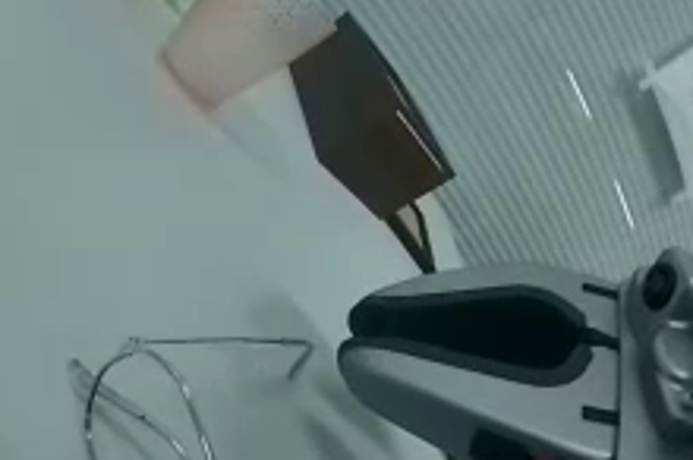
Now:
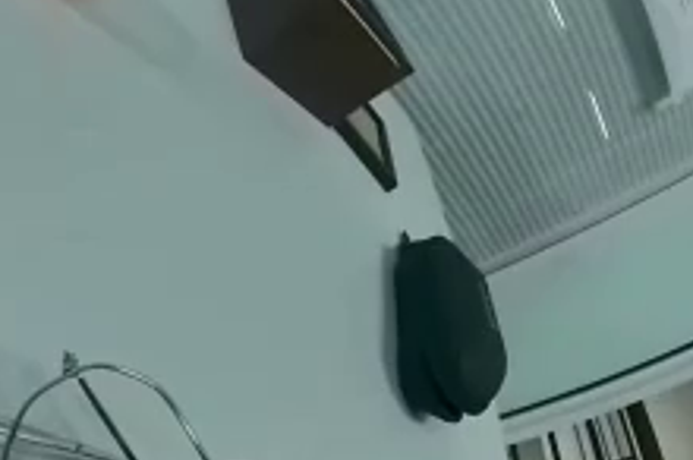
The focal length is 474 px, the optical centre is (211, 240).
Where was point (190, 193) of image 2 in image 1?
[291, 271]
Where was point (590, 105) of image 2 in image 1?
[617, 196]
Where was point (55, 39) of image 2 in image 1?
[199, 146]
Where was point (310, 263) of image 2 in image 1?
hidden
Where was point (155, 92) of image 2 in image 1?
[264, 190]
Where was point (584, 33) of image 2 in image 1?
[609, 131]
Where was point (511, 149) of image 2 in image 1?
[542, 238]
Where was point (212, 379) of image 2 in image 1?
[310, 409]
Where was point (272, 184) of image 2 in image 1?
[343, 266]
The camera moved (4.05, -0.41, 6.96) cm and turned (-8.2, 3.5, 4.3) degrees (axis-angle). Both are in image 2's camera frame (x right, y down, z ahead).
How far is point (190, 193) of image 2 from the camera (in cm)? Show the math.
Match in image 1: (291, 271)
Lens distortion: small
Without the rotation = (291, 271) rotated by (8.2, -3.5, -4.3) degrees = (261, 198)
Shift in x = 261 - 190 = 71 px
Pixels from centre = 261 - 211 = 50 px
Depth = (focal length · move right - pixels from centre · move ahead) / shift = (474 · 4.05 - 50 · 6.96) / 71 = (1919.7 - 348) / 71 = 1571.7 / 71 = 22.1 cm
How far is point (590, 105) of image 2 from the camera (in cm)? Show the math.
Match in image 1: (617, 196)
Lens distortion: too large to triangulate
Estimated depth ≈ 80.2 cm
